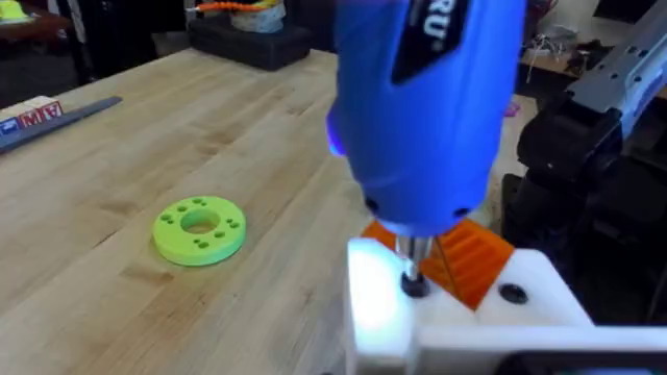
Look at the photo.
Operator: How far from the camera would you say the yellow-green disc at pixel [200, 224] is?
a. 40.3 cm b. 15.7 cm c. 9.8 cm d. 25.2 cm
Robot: a
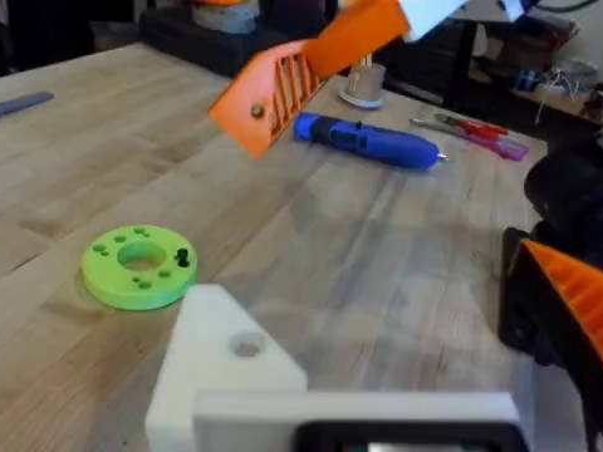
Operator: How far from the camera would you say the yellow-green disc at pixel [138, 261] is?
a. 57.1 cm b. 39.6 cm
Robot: b
